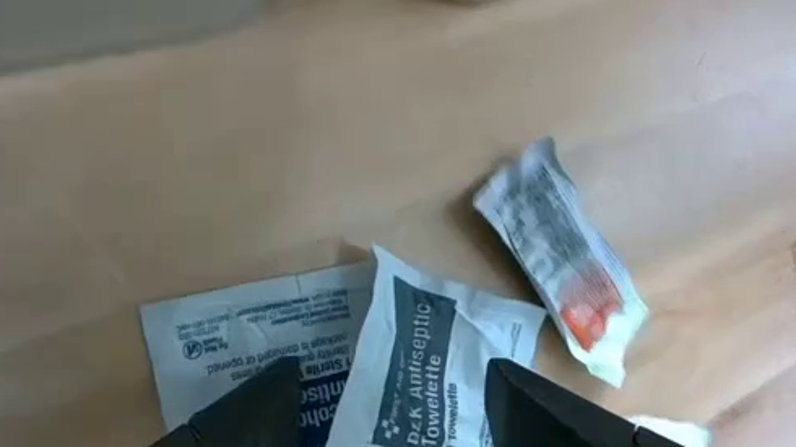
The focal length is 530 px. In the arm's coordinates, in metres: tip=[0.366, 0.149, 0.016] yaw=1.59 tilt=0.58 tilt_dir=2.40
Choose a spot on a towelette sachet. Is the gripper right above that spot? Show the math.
Towelette sachet: pixel (411, 389)
Spot straight below the gripper: (387, 386)
Gap right in the image ≈ 0.006 m
Gap up in the image ≈ -0.001 m
Image right, in the arm's axes = (cos(yaw), sin(yaw)) = (cos(1.59), sin(1.59)) = (-0.019, 1.000)
Image up, in the arm's axes = (-sin(yaw), cos(yaw)) = (-1.000, -0.019)
Move = gap right × image right + gap up × image up = 0.006 × (-0.019, 1.000) + (-0.001) × (-1.000, -0.019) = (0.001, 0.006) m
Goal = tip + move = (0.366, 0.149) + (0.001, 0.006) = (0.367, 0.155) m
Length of the move = √(0.001² + 0.006²) = 0.006 m
Lined up (within 0.02 m)? 0.006 < 0.02, so yes
